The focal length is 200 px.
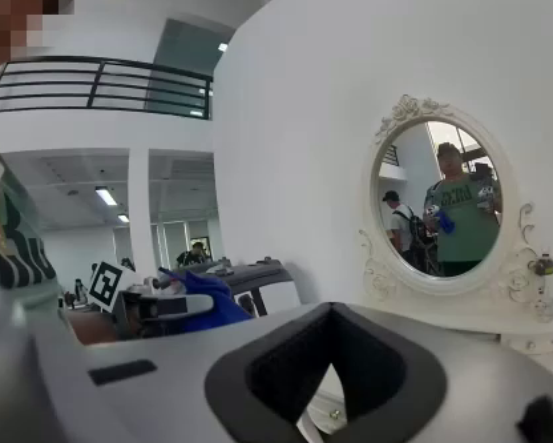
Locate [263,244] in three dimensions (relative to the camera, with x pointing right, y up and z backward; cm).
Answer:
(-9.4, -16.6, -151.1)

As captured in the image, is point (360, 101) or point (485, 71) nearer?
point (485, 71)

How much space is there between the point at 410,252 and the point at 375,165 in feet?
1.173

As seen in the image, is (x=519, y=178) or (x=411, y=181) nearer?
(x=519, y=178)

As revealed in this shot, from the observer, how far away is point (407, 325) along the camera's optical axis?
2.74 inches

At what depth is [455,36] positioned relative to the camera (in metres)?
0.336

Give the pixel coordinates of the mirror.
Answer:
[442,198]

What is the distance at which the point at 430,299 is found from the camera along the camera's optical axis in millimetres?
548

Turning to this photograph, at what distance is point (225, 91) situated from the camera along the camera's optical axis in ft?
6.842

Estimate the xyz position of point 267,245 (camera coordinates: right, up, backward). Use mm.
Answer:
(-63, -170, -1462)

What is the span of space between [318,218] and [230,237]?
51.24 inches

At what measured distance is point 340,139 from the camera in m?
0.808

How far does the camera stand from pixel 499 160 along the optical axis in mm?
320

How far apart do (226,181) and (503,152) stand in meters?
2.085

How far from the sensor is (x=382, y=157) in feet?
2.200

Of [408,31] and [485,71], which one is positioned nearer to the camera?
[485,71]

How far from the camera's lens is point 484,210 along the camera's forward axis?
39.5 cm

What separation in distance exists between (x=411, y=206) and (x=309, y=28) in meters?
1.198
